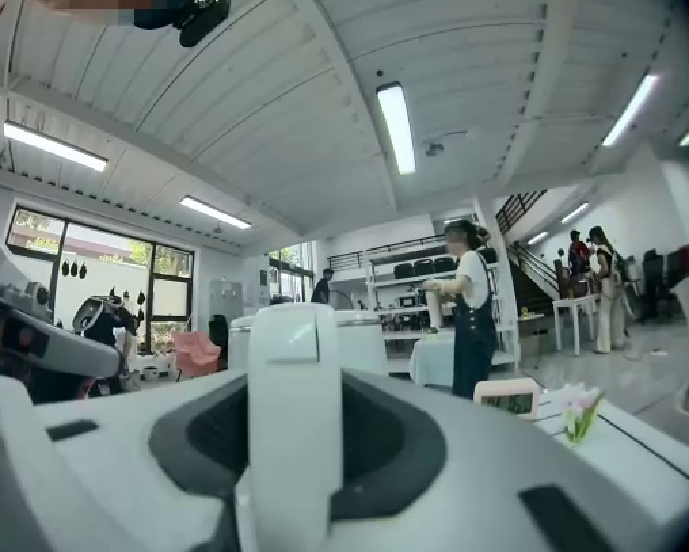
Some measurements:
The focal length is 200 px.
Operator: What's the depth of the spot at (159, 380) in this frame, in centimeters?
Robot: roughly 232.6 centimeters
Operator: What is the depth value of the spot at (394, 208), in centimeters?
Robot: roughly 338.7 centimeters
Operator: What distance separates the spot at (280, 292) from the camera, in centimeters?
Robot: roughly 529.8 centimeters
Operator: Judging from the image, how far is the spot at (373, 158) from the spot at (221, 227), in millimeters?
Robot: roughly 3068 millimeters
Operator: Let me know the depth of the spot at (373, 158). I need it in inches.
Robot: roughly 84.4 inches
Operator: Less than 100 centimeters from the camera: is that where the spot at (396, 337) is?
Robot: nope
